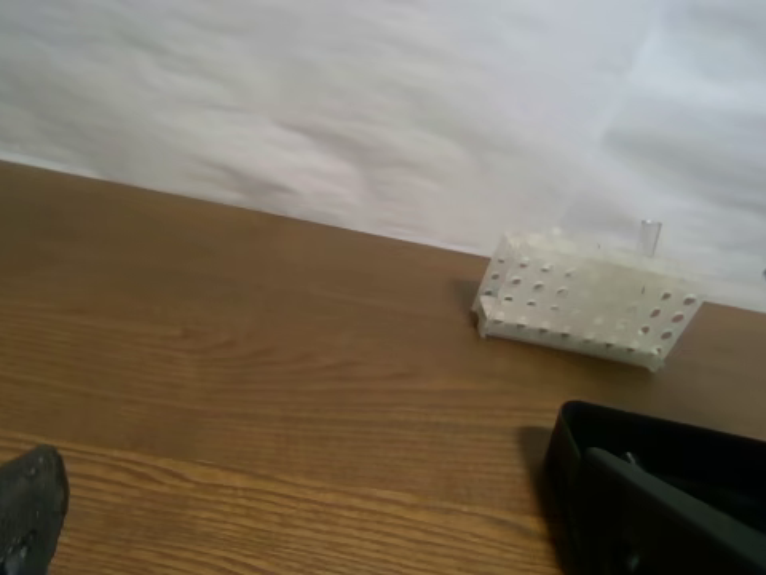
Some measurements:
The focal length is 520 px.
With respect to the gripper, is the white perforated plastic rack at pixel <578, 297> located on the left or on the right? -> Right.
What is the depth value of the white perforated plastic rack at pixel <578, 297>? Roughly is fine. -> 46 cm.
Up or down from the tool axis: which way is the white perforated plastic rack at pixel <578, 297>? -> Down.
